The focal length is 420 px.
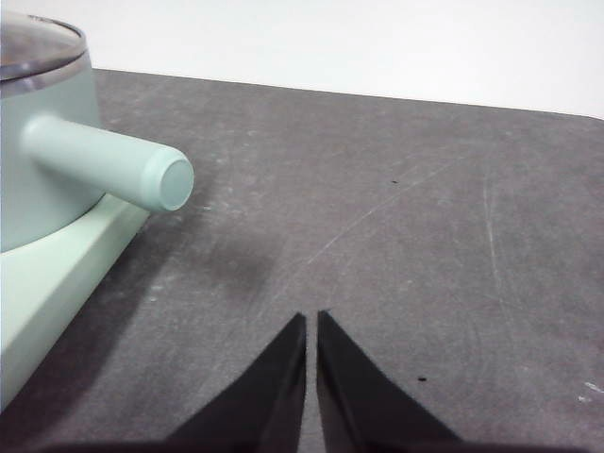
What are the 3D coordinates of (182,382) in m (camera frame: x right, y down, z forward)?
(-0.069, 0.086, 0.233)

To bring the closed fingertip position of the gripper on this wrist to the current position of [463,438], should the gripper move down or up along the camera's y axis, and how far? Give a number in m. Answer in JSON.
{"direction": "down", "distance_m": 0.080}

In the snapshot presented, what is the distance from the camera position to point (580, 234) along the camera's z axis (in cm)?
39.1

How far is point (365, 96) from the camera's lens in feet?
2.230

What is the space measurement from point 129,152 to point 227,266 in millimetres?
140

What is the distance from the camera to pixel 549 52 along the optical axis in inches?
24.66

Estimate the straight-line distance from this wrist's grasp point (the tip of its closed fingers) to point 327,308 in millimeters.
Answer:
168

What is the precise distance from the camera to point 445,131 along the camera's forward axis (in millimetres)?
579

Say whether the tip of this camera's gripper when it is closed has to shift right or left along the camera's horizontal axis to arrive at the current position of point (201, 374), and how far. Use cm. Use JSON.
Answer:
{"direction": "left", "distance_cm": 6.1}

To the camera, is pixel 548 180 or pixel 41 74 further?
pixel 548 180

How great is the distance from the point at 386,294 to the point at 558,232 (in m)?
0.198

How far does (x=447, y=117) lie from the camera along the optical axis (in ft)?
2.061

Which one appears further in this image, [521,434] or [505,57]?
[505,57]

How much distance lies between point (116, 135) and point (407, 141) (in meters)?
0.405

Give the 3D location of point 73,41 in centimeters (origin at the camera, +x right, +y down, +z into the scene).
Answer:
(-13.3, -10.4, 24.1)

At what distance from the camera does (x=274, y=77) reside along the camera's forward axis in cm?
68.3

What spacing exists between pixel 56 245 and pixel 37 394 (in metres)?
0.077

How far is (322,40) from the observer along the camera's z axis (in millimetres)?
646

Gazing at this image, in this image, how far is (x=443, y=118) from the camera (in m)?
0.622

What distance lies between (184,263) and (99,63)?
1.778 feet

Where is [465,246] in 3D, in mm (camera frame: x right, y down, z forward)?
(132, 18, 360)

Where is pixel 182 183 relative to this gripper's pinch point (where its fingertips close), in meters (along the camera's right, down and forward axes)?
(-0.061, -0.049, 0.078)

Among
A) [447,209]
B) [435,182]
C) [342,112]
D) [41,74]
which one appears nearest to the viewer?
[41,74]

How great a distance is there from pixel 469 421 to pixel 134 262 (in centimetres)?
24.0

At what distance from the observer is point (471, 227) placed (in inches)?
15.16

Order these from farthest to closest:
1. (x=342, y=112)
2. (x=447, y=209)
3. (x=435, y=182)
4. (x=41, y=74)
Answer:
(x=342, y=112), (x=435, y=182), (x=447, y=209), (x=41, y=74)

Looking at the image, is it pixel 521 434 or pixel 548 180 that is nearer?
pixel 521 434
